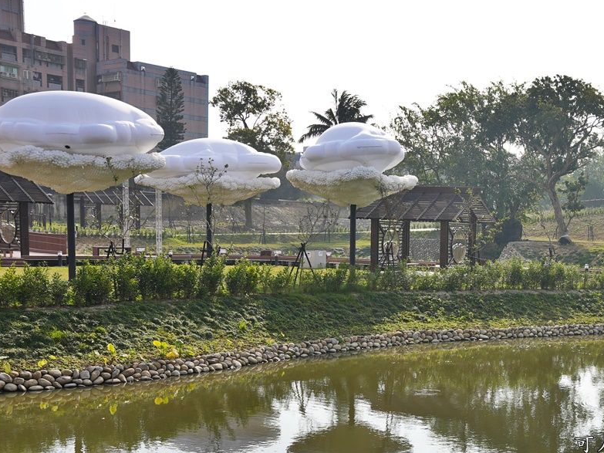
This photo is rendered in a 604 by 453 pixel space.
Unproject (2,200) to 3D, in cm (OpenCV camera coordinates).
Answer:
(-1062, -93, 2654)

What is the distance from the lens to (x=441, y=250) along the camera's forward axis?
28567 millimetres

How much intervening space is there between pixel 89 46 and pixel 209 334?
64125mm

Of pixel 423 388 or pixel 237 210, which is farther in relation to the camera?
pixel 237 210

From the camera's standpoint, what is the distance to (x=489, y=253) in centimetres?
4487

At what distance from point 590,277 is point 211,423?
58.3 feet

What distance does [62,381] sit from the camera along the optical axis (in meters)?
13.8

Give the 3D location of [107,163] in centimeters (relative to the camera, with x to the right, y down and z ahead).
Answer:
(-476, -153, 1821)

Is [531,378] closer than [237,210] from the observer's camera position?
Yes

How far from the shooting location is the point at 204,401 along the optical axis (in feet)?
44.2

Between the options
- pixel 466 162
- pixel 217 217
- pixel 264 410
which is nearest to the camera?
pixel 264 410

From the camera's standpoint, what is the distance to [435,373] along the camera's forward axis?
16428mm

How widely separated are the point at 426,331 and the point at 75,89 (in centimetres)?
6017

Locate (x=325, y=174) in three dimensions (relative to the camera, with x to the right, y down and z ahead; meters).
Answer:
(0.75, -1.62, 22.95)

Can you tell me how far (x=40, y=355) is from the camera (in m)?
14.1

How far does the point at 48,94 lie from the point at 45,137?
1483mm

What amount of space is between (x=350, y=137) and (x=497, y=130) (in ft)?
93.1

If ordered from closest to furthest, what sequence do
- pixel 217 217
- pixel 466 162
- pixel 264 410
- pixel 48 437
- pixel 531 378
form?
pixel 48 437, pixel 264 410, pixel 531 378, pixel 217 217, pixel 466 162

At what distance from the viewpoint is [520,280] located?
79.6 ft

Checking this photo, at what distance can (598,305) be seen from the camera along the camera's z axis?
23.8 m

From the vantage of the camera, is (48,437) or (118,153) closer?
(48,437)

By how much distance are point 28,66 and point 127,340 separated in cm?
5781

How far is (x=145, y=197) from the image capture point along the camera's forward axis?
4346 cm
